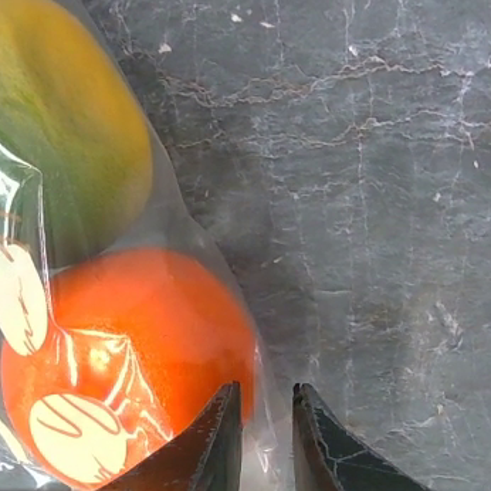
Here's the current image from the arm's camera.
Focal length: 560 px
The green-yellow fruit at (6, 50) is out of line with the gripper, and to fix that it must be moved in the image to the right.
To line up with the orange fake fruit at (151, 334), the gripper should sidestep left.
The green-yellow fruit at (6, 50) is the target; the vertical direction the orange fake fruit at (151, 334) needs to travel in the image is up.
